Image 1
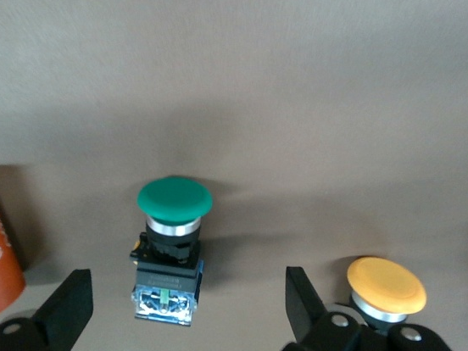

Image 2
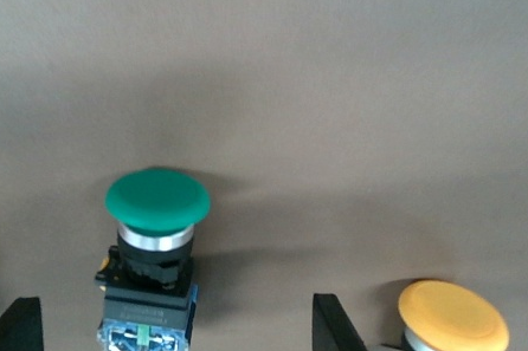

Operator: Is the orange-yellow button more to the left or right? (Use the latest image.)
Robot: right
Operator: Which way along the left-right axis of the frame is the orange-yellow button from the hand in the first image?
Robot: right
